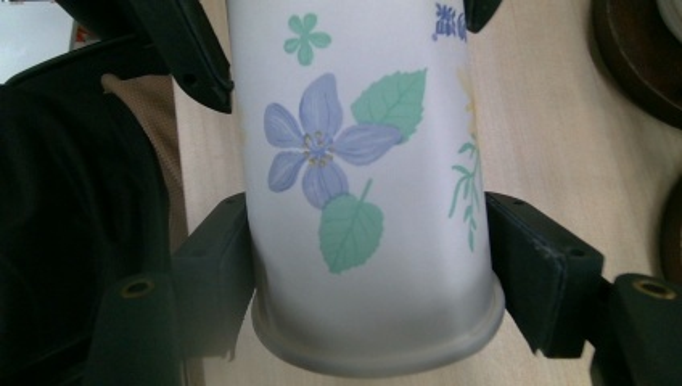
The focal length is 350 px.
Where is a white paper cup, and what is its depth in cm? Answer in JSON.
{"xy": [380, 304], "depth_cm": 5.7}
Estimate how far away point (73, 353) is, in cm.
20.2
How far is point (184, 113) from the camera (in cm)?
17.0
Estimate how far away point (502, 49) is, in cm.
15.5
